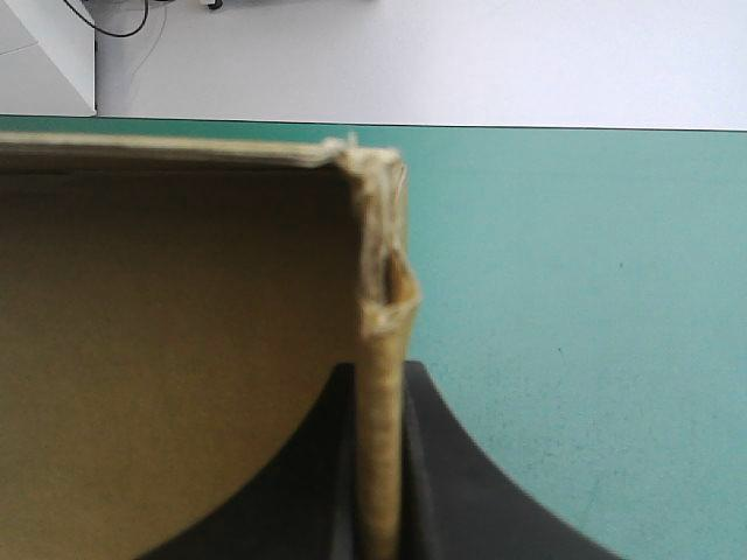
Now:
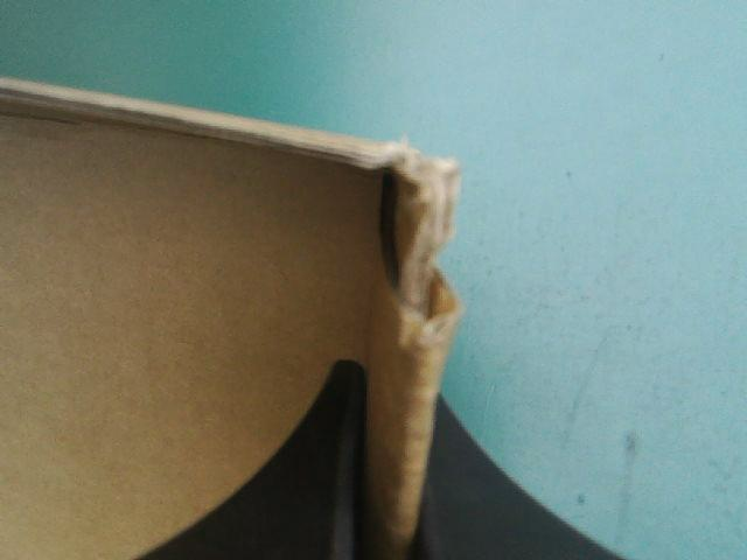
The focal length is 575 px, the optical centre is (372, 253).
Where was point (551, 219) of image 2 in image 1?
[548, 385]
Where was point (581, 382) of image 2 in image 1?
[581, 518]
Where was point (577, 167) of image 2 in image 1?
[564, 346]
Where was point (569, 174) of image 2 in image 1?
[559, 351]
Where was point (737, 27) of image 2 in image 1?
[673, 249]
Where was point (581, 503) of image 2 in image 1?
out of view
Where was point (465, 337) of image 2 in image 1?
hidden
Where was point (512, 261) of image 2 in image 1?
[520, 418]
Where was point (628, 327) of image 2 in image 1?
[615, 472]
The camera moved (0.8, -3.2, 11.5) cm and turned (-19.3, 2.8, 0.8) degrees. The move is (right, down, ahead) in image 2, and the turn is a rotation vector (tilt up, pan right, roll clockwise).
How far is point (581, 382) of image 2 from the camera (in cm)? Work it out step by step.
In image 1: (581, 518)
Lens distortion: small
Corrected for the turn = (581, 518) rotated by (19.3, -2.8, -0.8) degrees = (535, 303)
Parallax in y = 303 - 382 = -79 px
Pixels from centre = 303 - 253 = 50 px
Depth = (focal length * move down - pixels from centre * move ahead) / parallax = (575 * (-3.2) - 50 * 11.5) / (-79) = (-1840 - 575) / (-79) = -2415 / (-79) = 30.6 cm
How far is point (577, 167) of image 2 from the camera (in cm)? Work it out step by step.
In image 1: (564, 346)
Lens distortion: small
Corrected for the turn = (564, 346) rotated by (19.3, -2.8, -0.8) degrees = (534, 148)
Parallax in x = 534 - 577 = -43 px
Pixels from centre = 534 - 372 = 162 px
Depth = (focal length * move right - pixels from centre * move ahead) / parallax = (575 * 0.8 - 162 * 11.5) / (-43) = (460 - 1863) / (-43) = -1403 / (-43) = 32.6 cm
